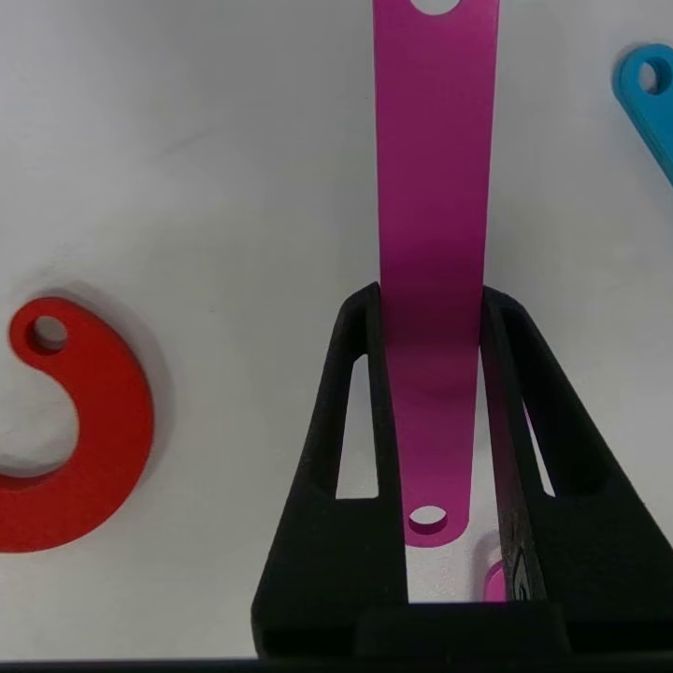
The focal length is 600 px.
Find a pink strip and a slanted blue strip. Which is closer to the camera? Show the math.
Pink strip: pixel (435, 50), depth: about 10.0 cm
Slanted blue strip: pixel (671, 113), depth: about 16.7 cm
Comparison: 10.0 < 16.7
Closer: pink strip
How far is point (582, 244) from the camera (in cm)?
17.4
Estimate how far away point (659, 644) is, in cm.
6.7
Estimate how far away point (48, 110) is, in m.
0.153
